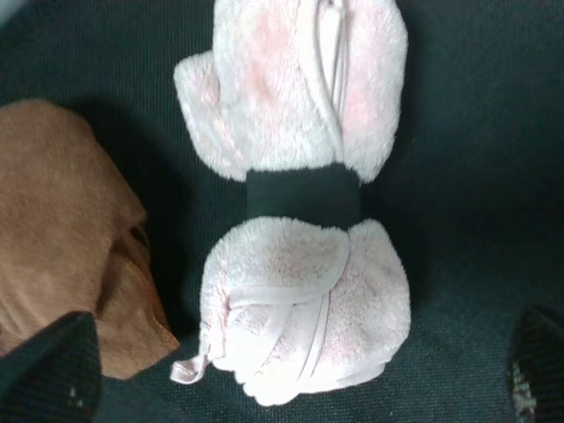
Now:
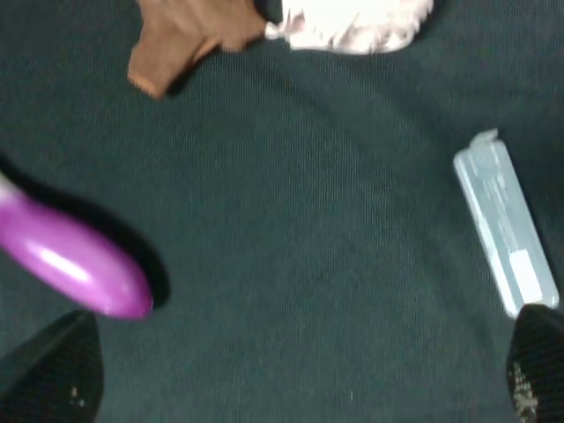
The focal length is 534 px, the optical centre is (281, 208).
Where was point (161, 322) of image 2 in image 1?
out of view
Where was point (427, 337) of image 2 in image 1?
out of view
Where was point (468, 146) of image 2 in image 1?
out of view
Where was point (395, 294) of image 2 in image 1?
out of view
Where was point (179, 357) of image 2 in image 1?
out of view
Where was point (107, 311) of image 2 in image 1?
out of view
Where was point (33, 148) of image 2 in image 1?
out of view
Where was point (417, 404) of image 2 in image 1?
out of view
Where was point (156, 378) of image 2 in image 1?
out of view
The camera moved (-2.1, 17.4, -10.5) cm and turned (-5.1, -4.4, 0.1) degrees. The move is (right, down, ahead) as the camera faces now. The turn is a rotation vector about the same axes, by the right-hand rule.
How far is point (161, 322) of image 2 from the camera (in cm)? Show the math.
In image 1: out of view, so can't triangulate
Depth ≈ 40.6 cm
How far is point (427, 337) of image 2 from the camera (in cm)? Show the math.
In image 1: out of view, so can't triangulate
Depth ≈ 39.2 cm
